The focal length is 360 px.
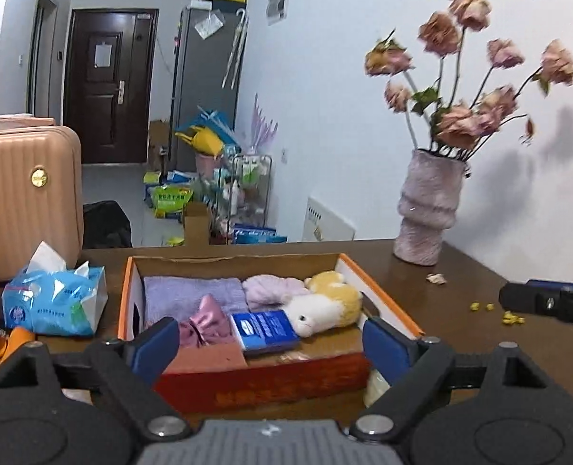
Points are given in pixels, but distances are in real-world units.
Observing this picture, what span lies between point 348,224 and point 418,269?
68.6 cm

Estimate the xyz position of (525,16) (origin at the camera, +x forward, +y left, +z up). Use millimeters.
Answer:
(584, -574, 512)

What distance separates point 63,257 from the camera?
1.478ft

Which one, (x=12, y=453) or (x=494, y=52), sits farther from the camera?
(x=494, y=52)

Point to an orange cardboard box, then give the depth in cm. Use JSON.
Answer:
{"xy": [128, 296], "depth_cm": 37.2}

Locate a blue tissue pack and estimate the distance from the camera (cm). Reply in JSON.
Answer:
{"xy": [52, 298], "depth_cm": 36.0}

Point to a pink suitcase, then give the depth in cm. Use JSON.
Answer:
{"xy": [17, 198], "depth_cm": 38.9}

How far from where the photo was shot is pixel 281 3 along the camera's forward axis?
1.92m

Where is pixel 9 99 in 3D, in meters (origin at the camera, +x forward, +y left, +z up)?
(2.055, 2.204, 1.081)

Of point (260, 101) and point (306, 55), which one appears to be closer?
point (306, 55)

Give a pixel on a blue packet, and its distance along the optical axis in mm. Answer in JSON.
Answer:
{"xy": [266, 328], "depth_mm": 412}

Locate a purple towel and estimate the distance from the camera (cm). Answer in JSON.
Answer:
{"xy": [194, 294], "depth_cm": 45.0}

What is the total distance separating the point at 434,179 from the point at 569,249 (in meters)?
0.34

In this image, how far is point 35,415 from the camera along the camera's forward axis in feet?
0.16

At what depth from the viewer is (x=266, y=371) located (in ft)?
1.01

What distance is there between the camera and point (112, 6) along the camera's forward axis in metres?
3.41

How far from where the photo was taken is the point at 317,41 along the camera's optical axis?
157.5cm

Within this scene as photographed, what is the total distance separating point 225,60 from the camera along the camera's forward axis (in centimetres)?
273.9

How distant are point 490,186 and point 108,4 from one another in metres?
4.67

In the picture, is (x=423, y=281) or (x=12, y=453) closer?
(x=12, y=453)

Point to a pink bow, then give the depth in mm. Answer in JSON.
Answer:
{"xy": [204, 327], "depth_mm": 390}

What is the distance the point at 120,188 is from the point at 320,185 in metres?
2.58

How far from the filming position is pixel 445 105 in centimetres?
87.5
